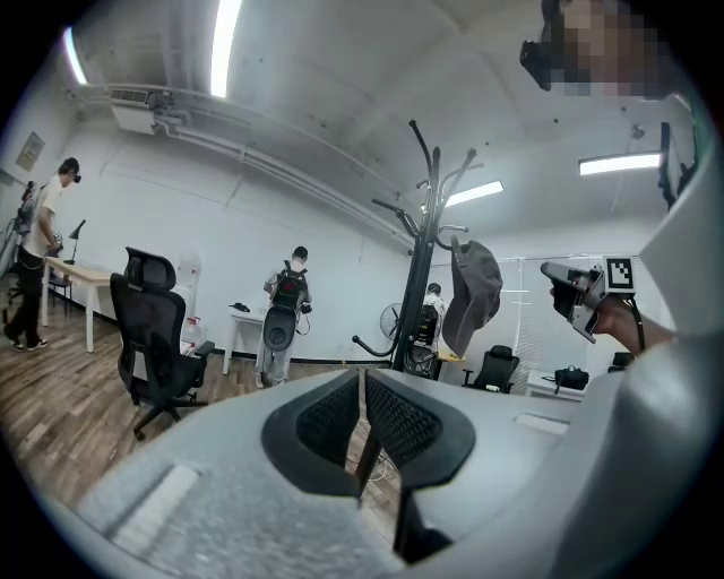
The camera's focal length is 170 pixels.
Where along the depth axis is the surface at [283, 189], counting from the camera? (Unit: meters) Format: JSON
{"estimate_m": 2.577}
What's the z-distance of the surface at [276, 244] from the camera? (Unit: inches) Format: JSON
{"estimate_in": 101.0}
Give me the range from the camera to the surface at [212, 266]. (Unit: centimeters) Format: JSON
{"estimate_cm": 203.2}
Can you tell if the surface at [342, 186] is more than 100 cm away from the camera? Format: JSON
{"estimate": true}
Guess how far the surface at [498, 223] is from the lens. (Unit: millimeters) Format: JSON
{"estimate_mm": 2680}
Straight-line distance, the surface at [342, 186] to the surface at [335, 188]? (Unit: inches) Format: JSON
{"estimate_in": 6.2}
